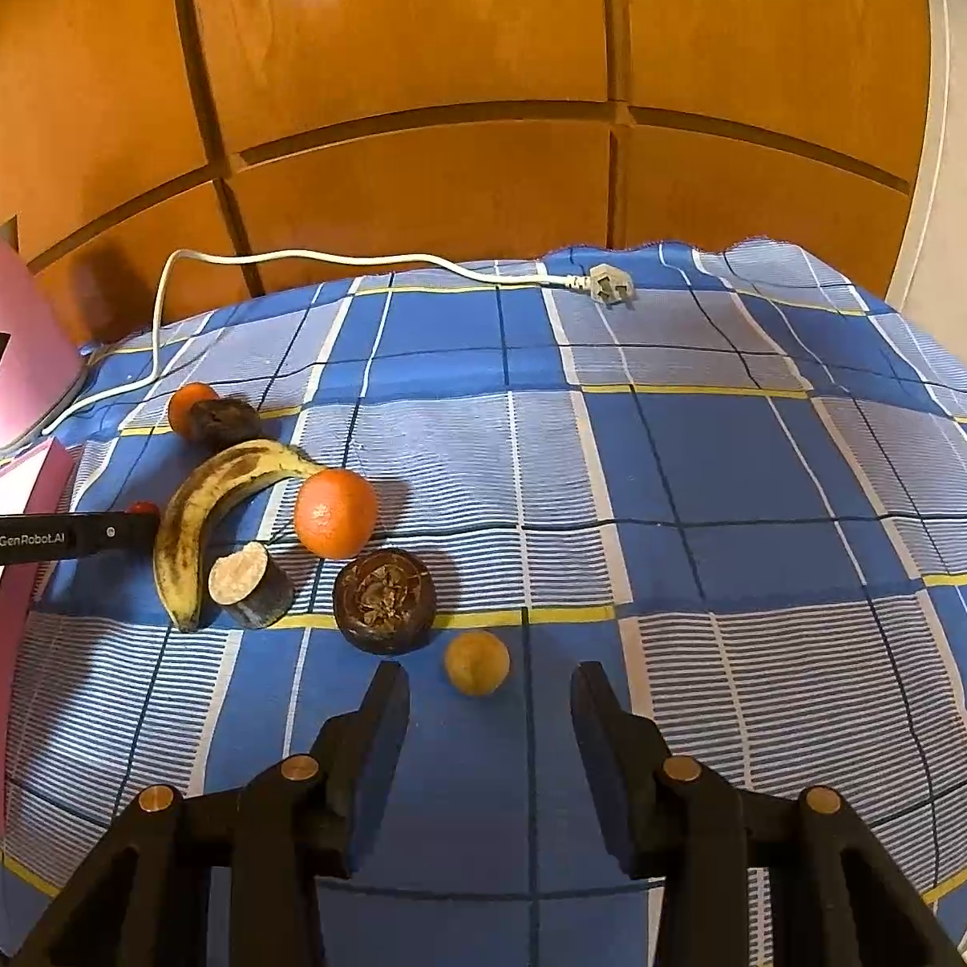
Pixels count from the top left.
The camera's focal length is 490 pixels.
For the small yellow round fruit @ (475, 657), the width is 23 mm.
